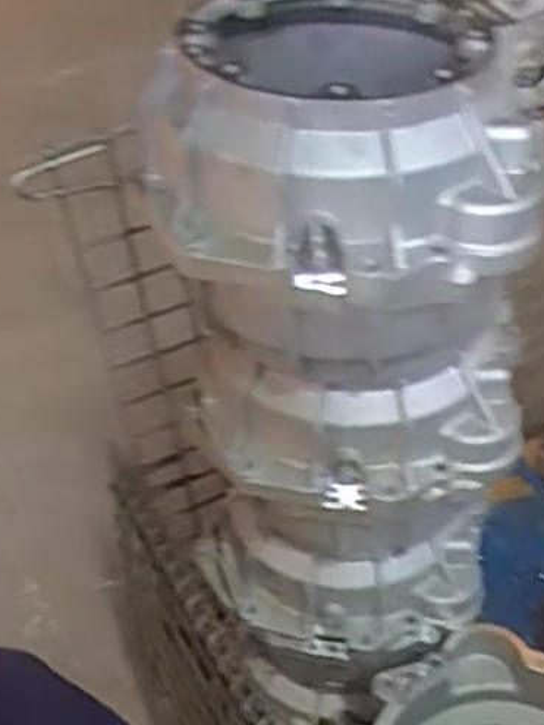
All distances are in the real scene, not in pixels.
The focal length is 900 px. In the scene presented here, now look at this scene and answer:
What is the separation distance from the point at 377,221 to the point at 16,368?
147.1cm

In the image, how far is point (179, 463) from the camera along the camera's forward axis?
1147 millimetres

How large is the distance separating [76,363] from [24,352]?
208mm

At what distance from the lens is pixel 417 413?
0.81 meters

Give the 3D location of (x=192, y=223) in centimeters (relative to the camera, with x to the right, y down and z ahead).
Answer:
(-5.6, -10.2, 68.5)

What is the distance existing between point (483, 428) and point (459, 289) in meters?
0.20

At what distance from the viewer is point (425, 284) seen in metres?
0.66

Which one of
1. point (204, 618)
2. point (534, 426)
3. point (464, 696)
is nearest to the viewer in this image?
point (204, 618)

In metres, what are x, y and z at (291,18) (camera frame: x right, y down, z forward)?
(0.019, -0.296, 0.804)

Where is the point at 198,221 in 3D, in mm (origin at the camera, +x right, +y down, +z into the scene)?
(-52, -103, 687)

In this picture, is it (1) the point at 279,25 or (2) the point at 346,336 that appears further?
(1) the point at 279,25

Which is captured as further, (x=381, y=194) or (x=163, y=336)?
(x=163, y=336)

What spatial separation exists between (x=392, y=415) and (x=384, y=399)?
1.6 centimetres

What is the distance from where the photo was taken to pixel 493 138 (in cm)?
66.7

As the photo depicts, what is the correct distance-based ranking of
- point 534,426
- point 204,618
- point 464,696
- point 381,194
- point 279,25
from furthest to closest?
point 534,426 → point 464,696 → point 204,618 → point 279,25 → point 381,194

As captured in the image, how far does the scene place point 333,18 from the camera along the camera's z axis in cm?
81.4

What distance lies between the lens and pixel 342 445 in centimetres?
81.2

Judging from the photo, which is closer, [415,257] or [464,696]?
[415,257]

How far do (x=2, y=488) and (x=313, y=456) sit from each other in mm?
1219

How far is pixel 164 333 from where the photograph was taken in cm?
104.3

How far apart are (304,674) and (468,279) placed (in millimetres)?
645

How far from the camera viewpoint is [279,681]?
112.2 cm

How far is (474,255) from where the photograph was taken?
66.7cm
